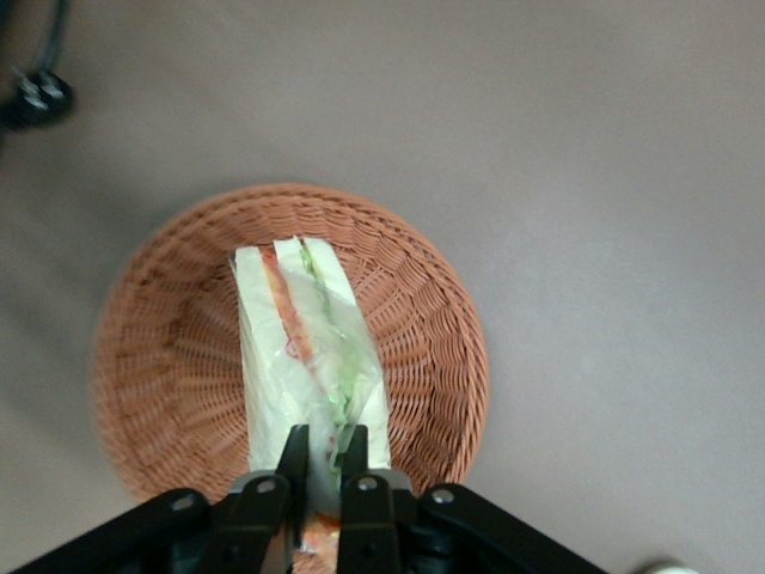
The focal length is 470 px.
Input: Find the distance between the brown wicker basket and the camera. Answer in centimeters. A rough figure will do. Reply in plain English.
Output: About 38 cm.
